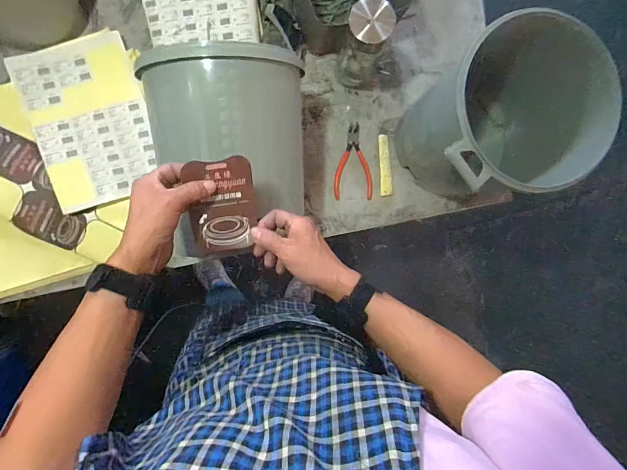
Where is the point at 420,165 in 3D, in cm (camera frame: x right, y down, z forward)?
(20.5, -13.4, 69.2)

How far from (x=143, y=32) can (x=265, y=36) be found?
0.215 metres

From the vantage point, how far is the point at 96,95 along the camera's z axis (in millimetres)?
629

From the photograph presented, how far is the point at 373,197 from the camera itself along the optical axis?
0.714m

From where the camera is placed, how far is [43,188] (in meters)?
0.607

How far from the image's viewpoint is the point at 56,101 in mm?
621

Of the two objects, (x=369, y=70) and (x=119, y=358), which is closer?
(x=119, y=358)

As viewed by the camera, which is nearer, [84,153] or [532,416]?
[532,416]

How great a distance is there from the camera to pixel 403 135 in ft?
2.290

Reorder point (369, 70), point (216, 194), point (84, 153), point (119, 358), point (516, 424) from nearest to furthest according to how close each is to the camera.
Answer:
point (516, 424) → point (119, 358) → point (216, 194) → point (84, 153) → point (369, 70)

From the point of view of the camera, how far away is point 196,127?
0.454 metres

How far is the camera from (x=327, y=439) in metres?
0.255

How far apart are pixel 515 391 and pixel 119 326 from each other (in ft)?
1.116

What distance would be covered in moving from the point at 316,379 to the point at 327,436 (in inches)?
2.35

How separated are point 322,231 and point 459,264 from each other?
1.161ft

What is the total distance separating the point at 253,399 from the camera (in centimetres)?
28.7

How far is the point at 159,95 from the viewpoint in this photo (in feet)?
1.546

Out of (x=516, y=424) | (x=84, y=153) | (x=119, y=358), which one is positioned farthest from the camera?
(x=84, y=153)

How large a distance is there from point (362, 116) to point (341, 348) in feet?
1.494

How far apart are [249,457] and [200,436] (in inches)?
1.65

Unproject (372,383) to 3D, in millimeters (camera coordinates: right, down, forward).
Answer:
(48, 121, 293)

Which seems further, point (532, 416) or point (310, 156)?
point (310, 156)

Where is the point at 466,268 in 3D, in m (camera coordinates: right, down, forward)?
(0.345, 0.076, 0.815)
